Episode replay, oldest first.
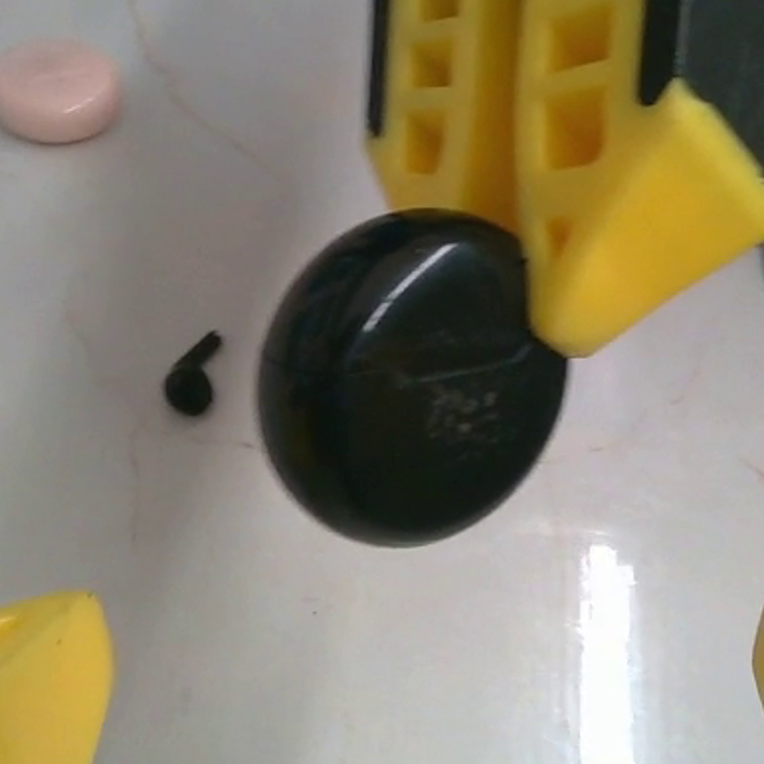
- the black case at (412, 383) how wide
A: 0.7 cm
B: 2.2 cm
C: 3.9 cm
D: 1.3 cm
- C
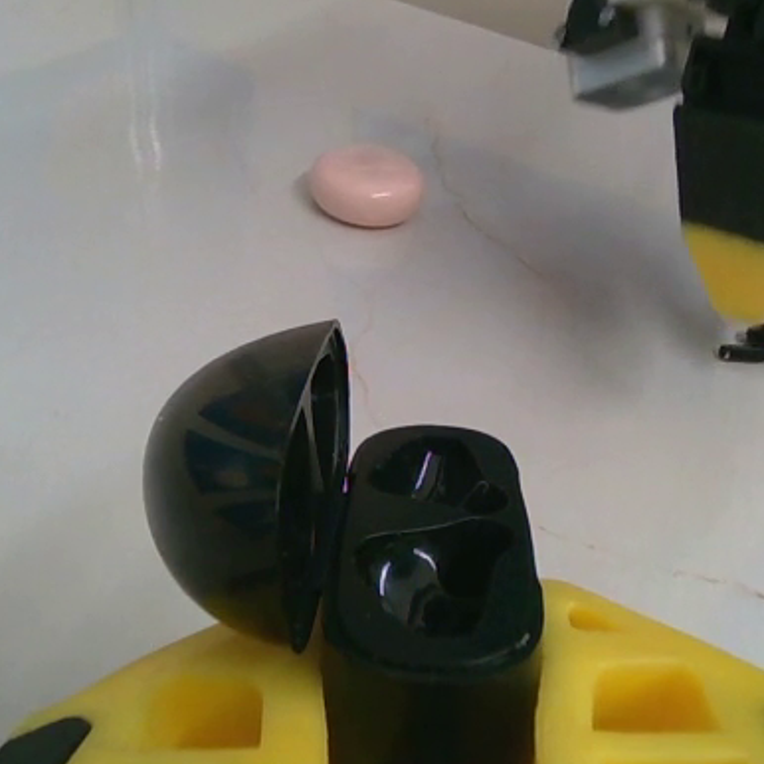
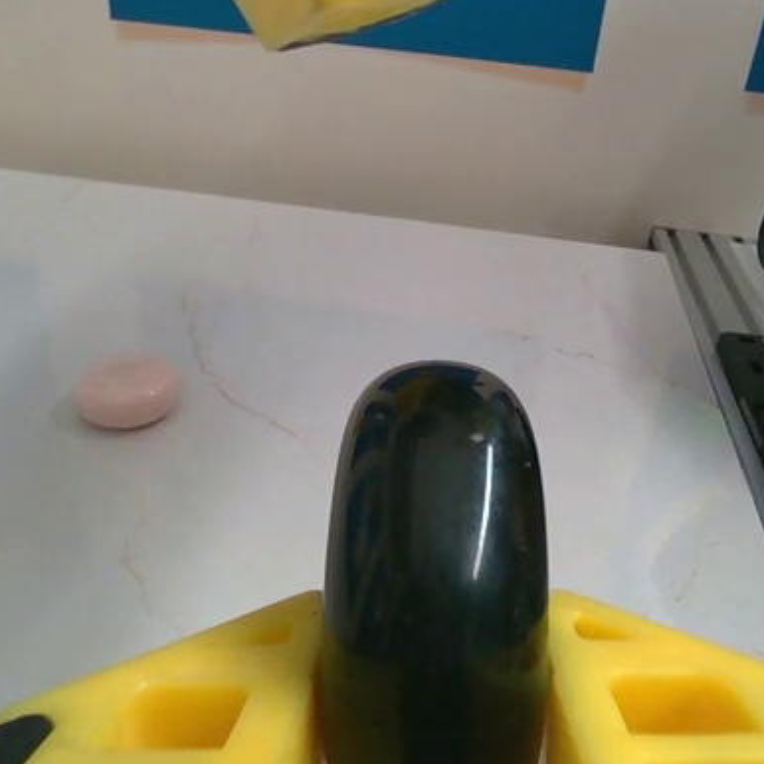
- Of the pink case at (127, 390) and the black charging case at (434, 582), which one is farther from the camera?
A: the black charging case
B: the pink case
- B
